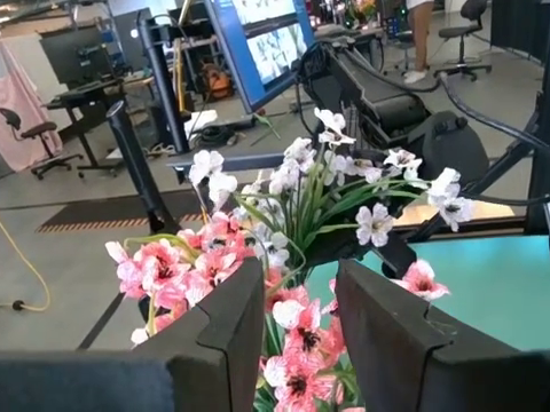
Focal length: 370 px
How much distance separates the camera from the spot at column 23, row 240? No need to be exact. About 3.2m.
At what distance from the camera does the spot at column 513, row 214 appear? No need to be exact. About 0.8m.
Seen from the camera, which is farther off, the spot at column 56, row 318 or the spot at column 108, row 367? The spot at column 56, row 318.
